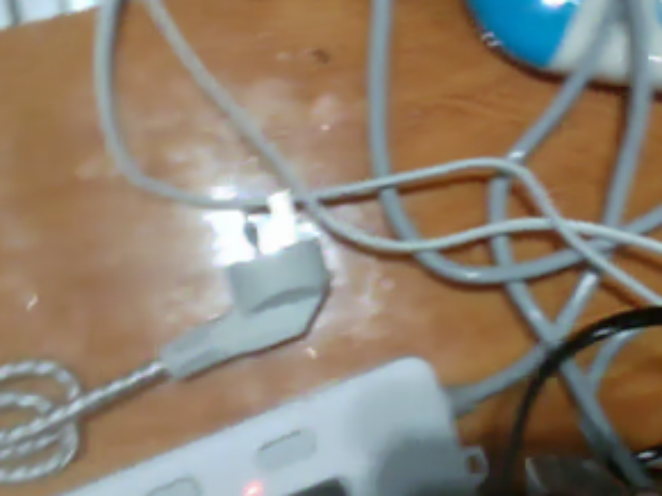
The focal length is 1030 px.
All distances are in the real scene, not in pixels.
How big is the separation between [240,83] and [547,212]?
128 millimetres

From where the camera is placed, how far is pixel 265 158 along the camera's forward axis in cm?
39.8

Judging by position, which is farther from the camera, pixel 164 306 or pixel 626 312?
pixel 164 306

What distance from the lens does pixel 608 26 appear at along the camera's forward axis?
0.37m

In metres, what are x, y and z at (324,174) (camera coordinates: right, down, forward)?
(-0.003, -0.029, 0.397)

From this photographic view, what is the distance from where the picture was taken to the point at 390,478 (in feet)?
1.18

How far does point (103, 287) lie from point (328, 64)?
121 mm

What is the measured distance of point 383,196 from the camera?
0.38m

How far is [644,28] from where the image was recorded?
36.7 cm

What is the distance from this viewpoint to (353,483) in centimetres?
35.9

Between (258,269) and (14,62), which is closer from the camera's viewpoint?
(258,269)

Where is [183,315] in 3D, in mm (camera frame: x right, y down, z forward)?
(-56, 25, 392)

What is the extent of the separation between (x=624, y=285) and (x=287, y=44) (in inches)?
6.34

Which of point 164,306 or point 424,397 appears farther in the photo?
point 164,306

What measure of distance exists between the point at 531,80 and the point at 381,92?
61mm

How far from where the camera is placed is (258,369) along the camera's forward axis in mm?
390

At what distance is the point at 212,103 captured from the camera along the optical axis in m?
0.40

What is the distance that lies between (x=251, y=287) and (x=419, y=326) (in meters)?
0.07

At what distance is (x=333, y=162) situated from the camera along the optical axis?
39.7cm

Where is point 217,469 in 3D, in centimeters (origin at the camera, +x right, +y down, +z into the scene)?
(-3.9, 7.7, 35.8)

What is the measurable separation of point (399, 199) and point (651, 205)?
4.01 inches
